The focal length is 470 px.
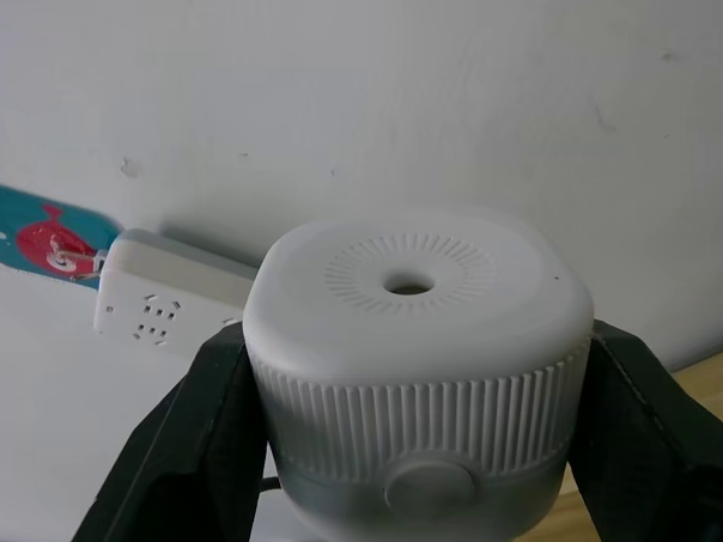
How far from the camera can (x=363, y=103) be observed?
8.01 inches

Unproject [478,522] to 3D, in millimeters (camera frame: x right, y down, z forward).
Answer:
(19, 42, 76)

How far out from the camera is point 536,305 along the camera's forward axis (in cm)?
7.0

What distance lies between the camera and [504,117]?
202mm

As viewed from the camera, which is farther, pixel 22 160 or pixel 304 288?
pixel 22 160

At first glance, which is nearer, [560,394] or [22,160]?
[560,394]

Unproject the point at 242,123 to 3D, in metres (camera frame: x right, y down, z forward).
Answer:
(-0.054, -0.067, 0.213)

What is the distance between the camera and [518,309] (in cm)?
6.9

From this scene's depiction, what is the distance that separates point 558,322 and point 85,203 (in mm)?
254

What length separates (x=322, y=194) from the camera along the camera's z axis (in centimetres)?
23.4

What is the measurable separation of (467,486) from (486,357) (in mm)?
22

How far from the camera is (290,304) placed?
76 mm

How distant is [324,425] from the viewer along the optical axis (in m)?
0.07

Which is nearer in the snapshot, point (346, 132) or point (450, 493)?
point (450, 493)

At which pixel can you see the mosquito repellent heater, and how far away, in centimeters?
[414,375], 6.3 centimeters

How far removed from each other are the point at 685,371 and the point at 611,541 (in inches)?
11.93

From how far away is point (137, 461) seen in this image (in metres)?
0.06
